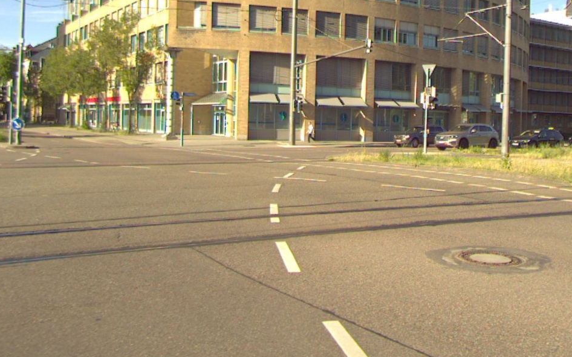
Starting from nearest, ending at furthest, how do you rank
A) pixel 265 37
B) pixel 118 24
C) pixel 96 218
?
1. pixel 96 218
2. pixel 265 37
3. pixel 118 24

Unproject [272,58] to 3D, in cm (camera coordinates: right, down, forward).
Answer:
(-108, -934, 4770)

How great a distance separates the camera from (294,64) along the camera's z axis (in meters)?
43.5

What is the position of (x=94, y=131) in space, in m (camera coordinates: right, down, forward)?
(-16.45, -3.90, 52.04)

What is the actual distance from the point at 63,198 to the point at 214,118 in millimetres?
49166

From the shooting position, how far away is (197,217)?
346 inches

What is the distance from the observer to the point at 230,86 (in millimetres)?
53831

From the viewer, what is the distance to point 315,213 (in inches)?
356

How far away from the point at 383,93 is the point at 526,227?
146 ft

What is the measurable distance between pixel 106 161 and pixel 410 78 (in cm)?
3883

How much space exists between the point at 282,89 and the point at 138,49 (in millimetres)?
15790

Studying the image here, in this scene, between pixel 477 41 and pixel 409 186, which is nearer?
pixel 409 186

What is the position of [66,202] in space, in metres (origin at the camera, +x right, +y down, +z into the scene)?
(-3.42, 0.33, 9.58)

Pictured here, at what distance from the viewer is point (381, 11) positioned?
1971 inches

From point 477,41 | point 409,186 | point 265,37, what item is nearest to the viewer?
point 409,186

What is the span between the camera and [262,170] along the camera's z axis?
15597 millimetres

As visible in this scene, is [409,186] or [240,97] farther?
[240,97]

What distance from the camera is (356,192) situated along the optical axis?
11.5 m

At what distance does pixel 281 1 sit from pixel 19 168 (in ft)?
114

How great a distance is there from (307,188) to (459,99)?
159ft

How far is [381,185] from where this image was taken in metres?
12.8

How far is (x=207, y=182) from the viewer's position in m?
12.5
